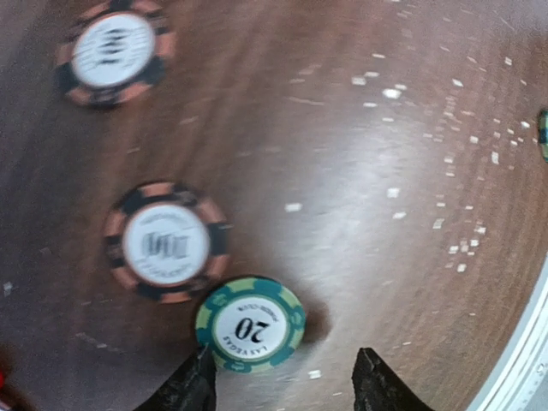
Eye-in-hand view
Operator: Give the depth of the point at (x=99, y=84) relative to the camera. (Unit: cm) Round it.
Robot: 7
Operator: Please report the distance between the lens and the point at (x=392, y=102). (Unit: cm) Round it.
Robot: 10
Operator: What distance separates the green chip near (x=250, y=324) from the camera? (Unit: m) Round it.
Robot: 0.10
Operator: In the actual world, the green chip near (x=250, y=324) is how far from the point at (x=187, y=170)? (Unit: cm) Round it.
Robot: 6
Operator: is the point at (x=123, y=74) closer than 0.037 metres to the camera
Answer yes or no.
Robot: No.
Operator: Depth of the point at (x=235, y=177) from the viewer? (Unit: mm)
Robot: 93
